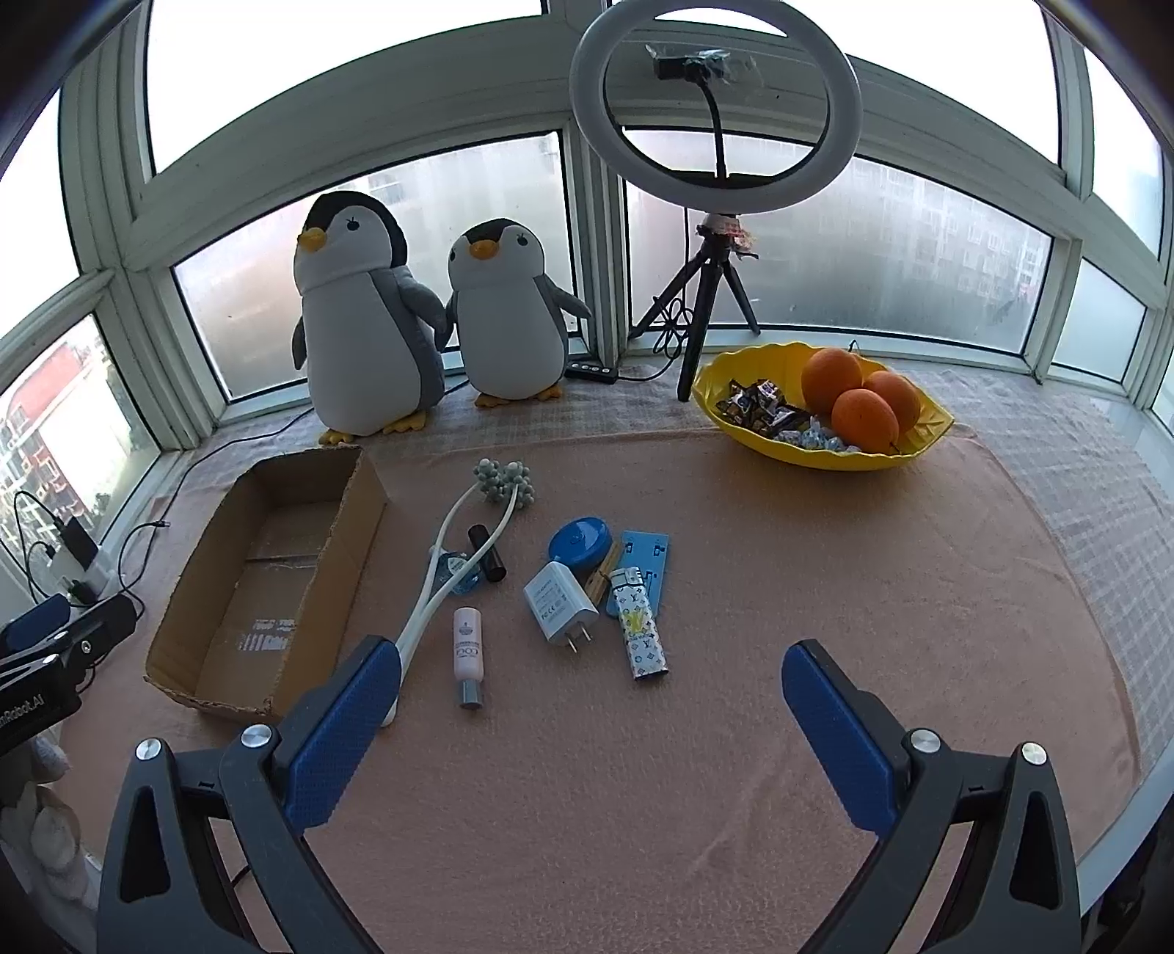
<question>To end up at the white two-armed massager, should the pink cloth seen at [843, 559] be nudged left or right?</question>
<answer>Left.</answer>
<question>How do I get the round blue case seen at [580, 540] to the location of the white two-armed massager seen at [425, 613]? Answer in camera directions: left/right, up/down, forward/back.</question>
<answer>11.0 cm left, 5.0 cm down and 4.0 cm back.</answer>
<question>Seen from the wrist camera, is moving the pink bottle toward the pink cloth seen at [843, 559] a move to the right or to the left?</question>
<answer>Right.</answer>
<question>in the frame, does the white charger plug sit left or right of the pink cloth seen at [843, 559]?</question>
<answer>Left.</answer>
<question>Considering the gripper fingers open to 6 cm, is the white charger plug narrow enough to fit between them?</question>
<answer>Yes.</answer>
